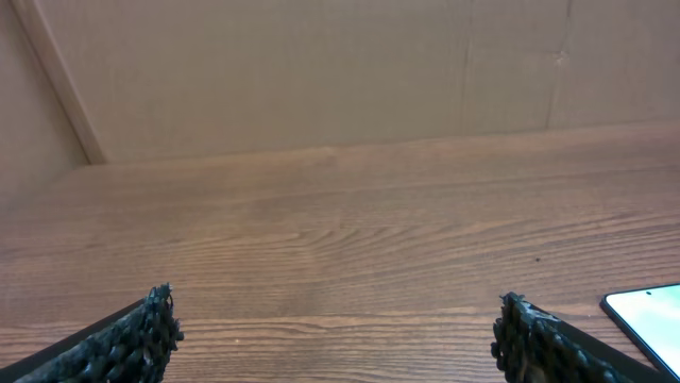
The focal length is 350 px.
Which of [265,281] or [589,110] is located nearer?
[265,281]

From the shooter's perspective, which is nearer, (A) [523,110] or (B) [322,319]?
(B) [322,319]

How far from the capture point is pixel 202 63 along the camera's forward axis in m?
0.57

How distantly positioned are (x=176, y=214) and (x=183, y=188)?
0.248 ft

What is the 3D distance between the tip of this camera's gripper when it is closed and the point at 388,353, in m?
0.19

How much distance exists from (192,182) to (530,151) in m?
0.54

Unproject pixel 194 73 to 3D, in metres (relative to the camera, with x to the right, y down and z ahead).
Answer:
(-0.246, -0.199, 0.579)

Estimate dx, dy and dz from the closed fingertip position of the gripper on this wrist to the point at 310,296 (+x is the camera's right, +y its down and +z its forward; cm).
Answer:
(-2.7, 6.3, 22.6)

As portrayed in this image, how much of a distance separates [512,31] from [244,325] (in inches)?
21.63

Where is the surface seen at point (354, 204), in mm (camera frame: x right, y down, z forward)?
(17, 16, 448)

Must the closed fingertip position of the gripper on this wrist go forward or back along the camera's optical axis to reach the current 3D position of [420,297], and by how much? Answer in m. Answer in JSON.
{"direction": "forward", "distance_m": 0.211}

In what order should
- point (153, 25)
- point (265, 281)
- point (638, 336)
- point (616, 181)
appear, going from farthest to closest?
point (153, 25), point (616, 181), point (265, 281), point (638, 336)

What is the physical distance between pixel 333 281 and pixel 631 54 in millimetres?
583

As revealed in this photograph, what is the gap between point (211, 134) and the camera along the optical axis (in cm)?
63.1

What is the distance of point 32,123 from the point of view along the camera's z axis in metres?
0.59

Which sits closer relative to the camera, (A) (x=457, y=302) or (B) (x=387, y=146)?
(A) (x=457, y=302)

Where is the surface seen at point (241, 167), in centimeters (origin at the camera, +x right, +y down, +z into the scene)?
(-16.9, -4.2, 59.0)

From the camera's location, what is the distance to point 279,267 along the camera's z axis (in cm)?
36.2

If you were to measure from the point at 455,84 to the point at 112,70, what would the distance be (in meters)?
0.58

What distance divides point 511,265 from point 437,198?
0.14 m

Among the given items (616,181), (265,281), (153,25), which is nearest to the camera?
(265,281)

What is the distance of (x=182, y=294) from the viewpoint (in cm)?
34.2

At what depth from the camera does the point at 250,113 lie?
1.991ft

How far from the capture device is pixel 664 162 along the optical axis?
1.499 feet

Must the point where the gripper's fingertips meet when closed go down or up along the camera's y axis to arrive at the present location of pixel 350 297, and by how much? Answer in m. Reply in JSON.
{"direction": "down", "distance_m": 0.062}

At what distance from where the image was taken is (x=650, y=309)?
0.26m

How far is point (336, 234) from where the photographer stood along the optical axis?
39.8 centimetres
